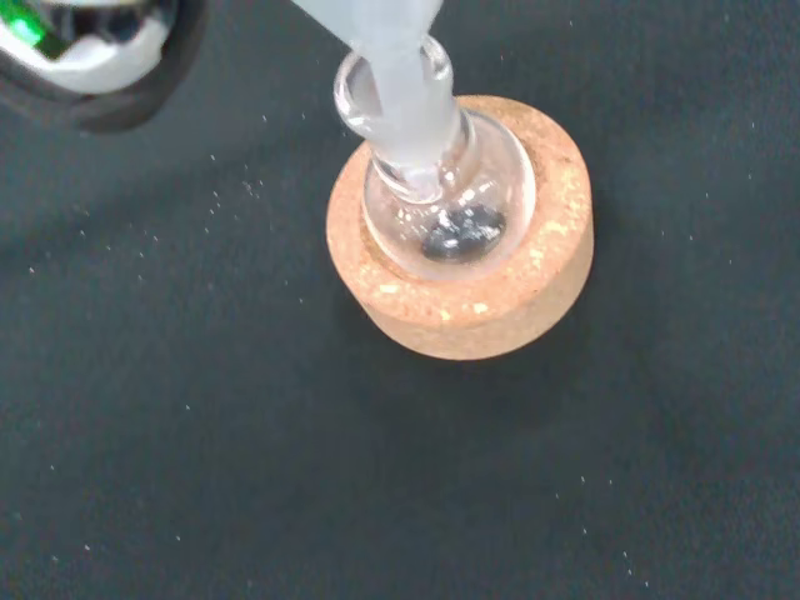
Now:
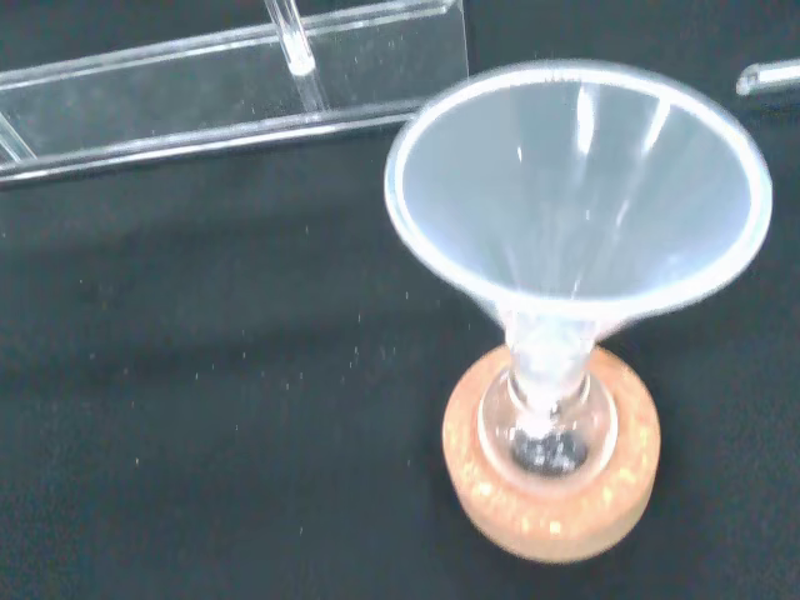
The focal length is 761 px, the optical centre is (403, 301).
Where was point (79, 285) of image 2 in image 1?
out of view
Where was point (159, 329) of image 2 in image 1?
out of view
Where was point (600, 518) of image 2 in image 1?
[533, 282]
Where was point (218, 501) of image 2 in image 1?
[83, 403]
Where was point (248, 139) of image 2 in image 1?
out of view
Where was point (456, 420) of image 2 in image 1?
[341, 223]
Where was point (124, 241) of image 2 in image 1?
out of view
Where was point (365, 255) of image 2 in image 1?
[205, 86]
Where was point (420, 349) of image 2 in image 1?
[291, 171]
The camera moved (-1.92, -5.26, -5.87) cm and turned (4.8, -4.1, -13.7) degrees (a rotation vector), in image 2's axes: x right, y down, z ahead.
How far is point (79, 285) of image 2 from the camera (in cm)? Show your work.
Same point in image 1: out of view, so can't triangulate
Depth by eye ≈ 41.0 cm
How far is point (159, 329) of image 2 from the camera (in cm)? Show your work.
Same point in image 1: out of view, so can't triangulate
Depth by eye ≈ 38.4 cm
